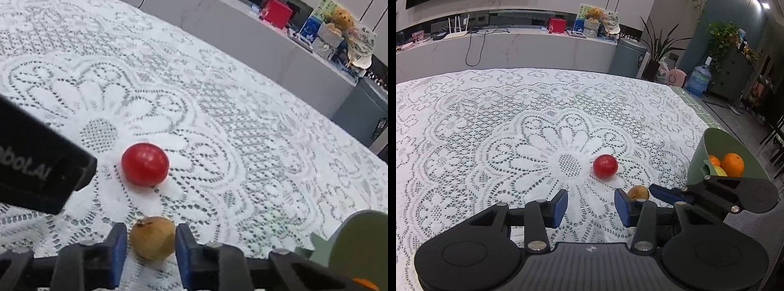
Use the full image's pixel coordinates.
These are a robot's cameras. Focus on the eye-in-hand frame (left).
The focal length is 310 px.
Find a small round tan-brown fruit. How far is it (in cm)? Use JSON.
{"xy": [152, 237], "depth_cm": 16.8}
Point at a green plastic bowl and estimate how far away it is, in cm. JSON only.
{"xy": [376, 243], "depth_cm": 16.9}
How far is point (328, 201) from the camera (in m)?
0.299
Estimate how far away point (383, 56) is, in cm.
134.9
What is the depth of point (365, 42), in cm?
130.8
